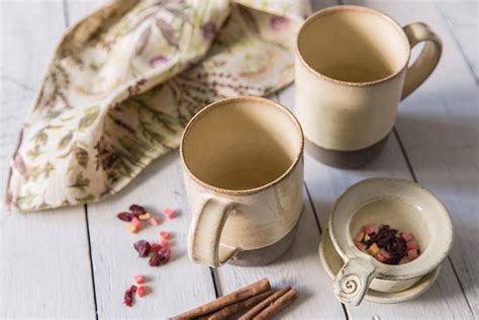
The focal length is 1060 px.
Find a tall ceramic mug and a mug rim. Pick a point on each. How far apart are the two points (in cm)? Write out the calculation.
Tall ceramic mug: pixel (242, 180), depth: about 78.7 cm
Mug rim: pixel (226, 103), depth: about 74.0 cm
Offset across the image: about 5.5 cm
Depth offset = 78.7 - 74.0 = 4.7 cm
Straight-line distance = sqrt(offset across the image^2 + depth offset^2) = sqrt(5.5^2 + 4.7^2) = 7.2 cm
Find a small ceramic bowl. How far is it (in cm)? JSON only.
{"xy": [395, 215], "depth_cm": 76.8}
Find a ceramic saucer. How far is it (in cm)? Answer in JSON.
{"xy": [372, 295], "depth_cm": 74.0}
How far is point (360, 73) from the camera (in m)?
0.83
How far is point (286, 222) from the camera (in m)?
0.73
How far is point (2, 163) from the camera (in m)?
0.84
